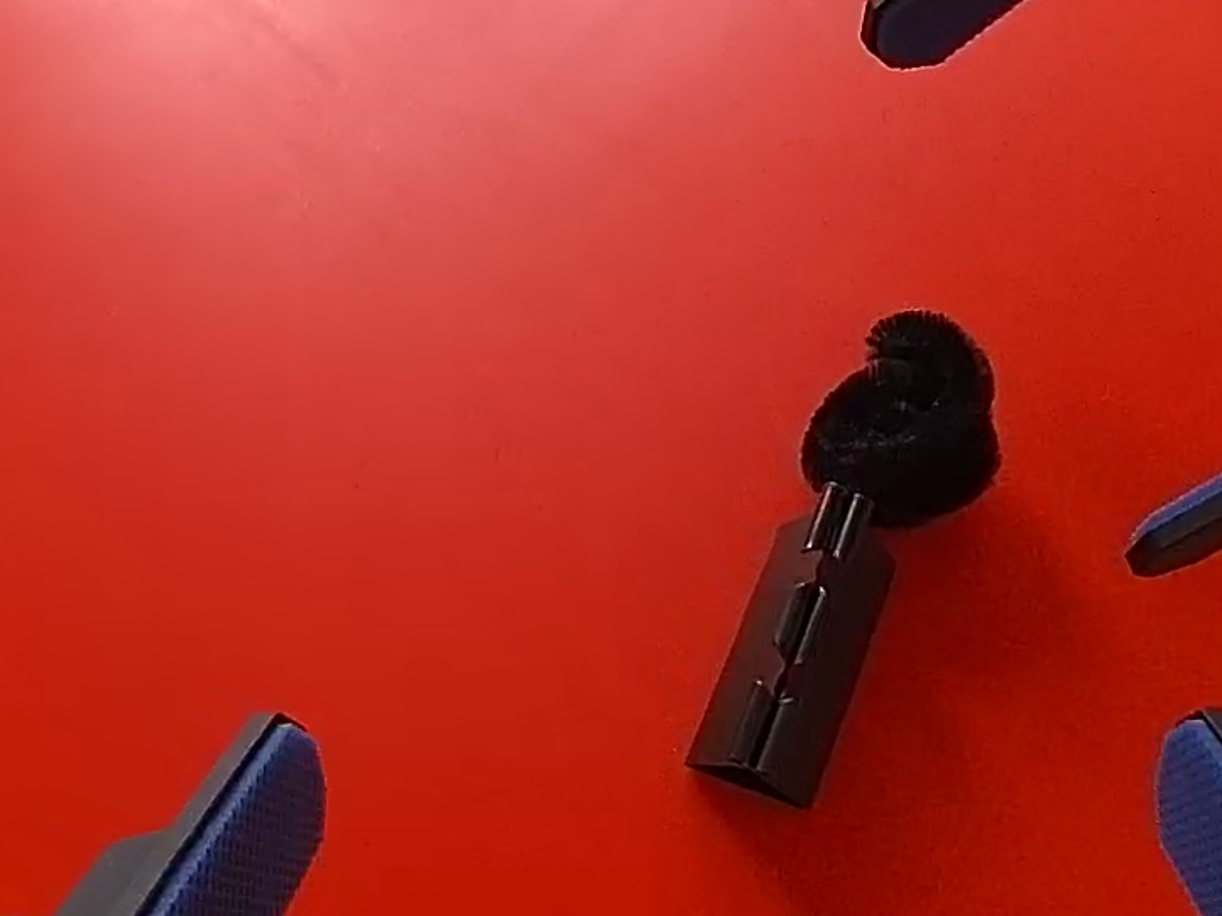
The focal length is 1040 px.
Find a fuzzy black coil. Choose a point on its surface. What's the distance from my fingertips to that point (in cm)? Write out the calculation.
Where the fingertips would meet: at (740, 716), depth: about 13.1 cm
Fuzzy black coil: at (905, 430), depth: about 15.3 cm
Forward = object depth - fingertip depth = 15.3 - 13.1 = 2.2 cm
Right of the fingertips: about 2.4 cm
Down from the fingertips: about -3.7 cm
Straight-line distance = sqrt(forward^2 + right^2 + down^2) = sqrt(2.2^2 + 2.4^2 + (-3.7)^2) = 4.9 cm
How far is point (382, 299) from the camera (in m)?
0.18
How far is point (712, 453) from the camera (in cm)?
17.1
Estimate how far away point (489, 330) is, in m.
0.18
